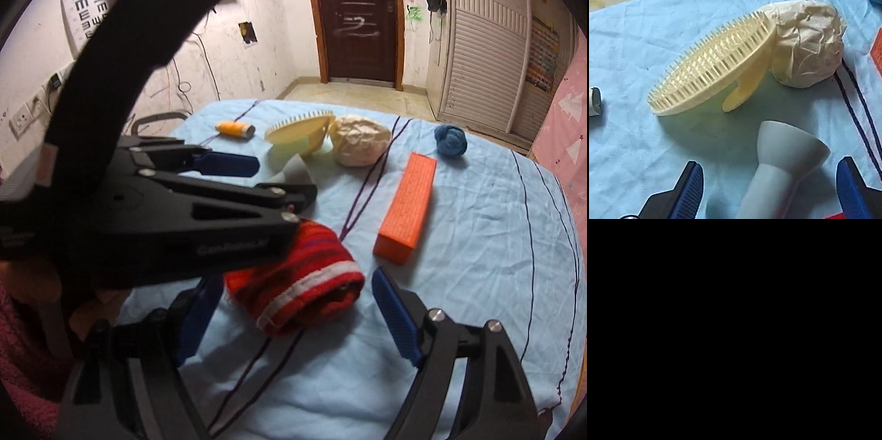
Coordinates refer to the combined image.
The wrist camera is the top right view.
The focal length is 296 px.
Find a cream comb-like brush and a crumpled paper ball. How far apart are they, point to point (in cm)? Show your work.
Cream comb-like brush: pixel (712, 70), depth ≈ 12.2 cm
Crumpled paper ball: pixel (809, 46), depth ≈ 14.9 cm
Gap in the image plane ≈ 4.7 cm
Depth gap = 14.9 - 12.2 = 2.7 cm
Straight-line distance = sqrt(gap in the image plane^2 + depth gap^2) = sqrt(4.7^2 + 2.7^2) = 5.4 cm
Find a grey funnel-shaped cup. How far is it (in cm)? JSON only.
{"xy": [780, 185], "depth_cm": 11.4}
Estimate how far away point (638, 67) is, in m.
0.172
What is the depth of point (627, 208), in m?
0.123
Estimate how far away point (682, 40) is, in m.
0.185
